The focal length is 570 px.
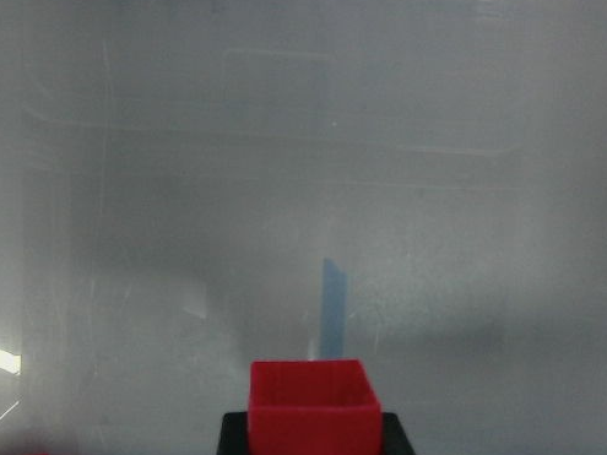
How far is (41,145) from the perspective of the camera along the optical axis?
22.3 cm

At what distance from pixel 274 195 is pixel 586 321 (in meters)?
0.144

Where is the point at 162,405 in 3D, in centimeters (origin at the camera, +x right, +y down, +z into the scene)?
(-6.0, 7.5, 23.6)

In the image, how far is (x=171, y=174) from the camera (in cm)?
22.8

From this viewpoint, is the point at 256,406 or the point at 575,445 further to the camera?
the point at 575,445

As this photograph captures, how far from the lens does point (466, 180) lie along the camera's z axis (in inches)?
9.40

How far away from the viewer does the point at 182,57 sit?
0.225m

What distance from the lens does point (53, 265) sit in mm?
228

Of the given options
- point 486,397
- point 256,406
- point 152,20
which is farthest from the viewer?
point 486,397

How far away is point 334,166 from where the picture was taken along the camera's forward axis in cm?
23.4

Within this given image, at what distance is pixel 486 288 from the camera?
9.58 inches

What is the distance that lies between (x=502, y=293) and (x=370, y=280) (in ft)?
0.184

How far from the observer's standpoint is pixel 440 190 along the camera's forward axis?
0.238 meters

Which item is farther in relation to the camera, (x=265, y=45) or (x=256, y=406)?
(x=265, y=45)

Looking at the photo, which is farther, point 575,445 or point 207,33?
point 575,445

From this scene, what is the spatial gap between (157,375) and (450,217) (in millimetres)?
139

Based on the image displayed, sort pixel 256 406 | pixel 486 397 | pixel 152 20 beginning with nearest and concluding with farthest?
pixel 256 406 < pixel 152 20 < pixel 486 397

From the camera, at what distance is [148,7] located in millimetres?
222

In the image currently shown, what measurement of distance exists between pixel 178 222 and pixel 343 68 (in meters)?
0.092

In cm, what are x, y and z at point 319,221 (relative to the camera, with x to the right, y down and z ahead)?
(0.7, -0.3, 23.5)

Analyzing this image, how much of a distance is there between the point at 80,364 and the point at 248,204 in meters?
0.097

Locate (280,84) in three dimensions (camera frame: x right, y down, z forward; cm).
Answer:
(-0.9, -5.8, 22.9)

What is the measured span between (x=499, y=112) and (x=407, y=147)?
0.132ft
